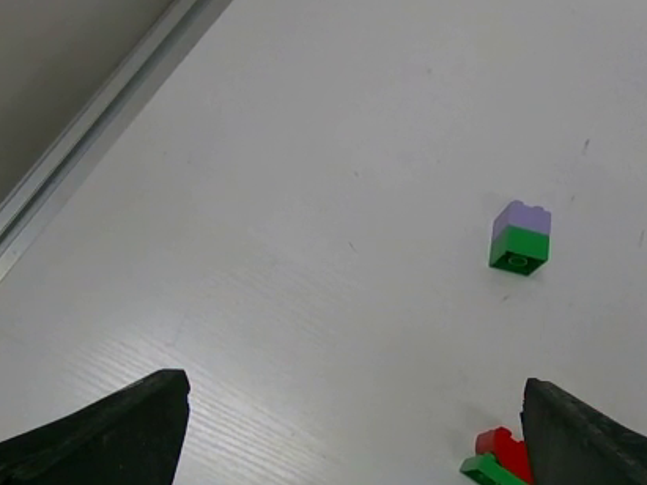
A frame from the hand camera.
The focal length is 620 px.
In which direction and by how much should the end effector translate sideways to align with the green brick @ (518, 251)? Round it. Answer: Looks like 0.10 metres right.
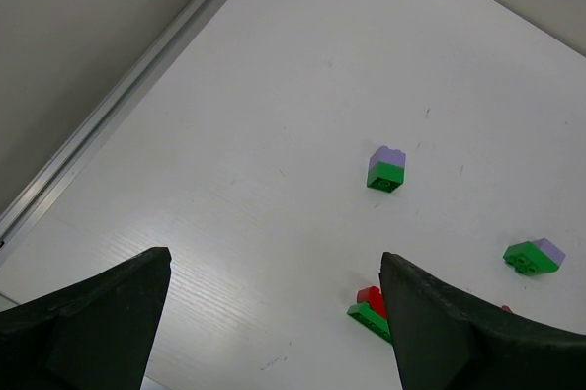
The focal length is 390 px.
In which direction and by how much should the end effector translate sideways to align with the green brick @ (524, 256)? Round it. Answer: Looks like 0.27 metres right.
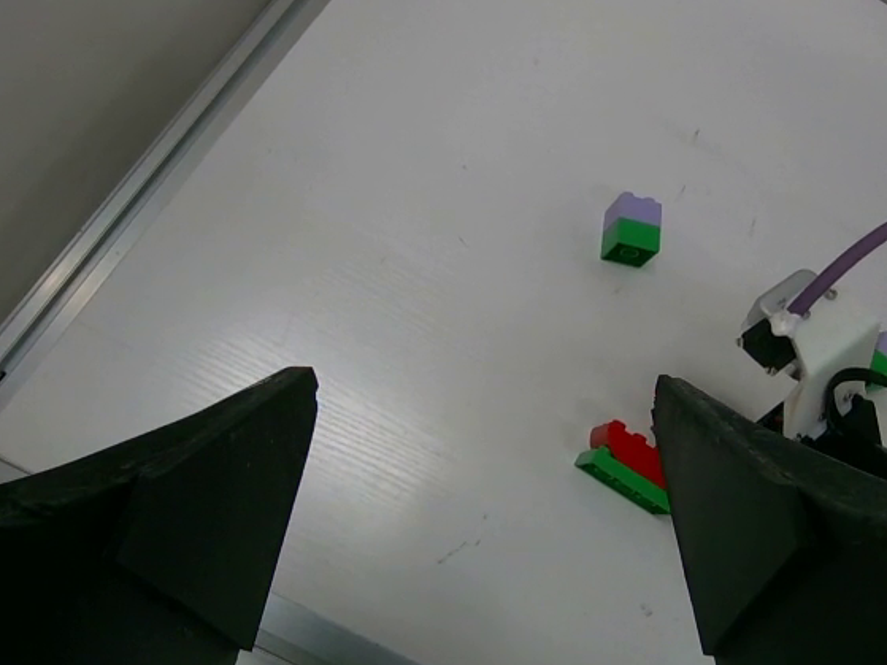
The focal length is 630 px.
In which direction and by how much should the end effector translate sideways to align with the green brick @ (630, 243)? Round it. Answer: Looks like 0.09 metres right.
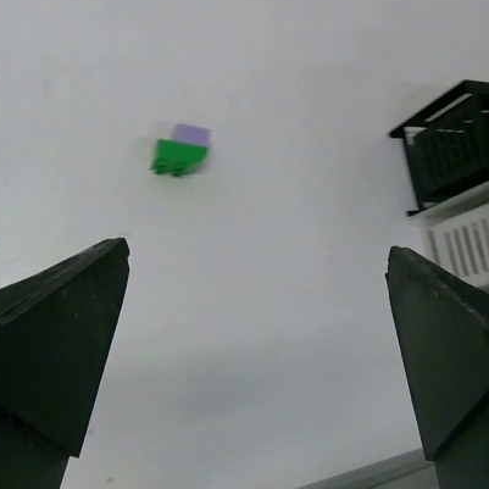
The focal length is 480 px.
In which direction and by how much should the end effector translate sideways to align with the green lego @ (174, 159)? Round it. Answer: Looks like 0.09 metres left.
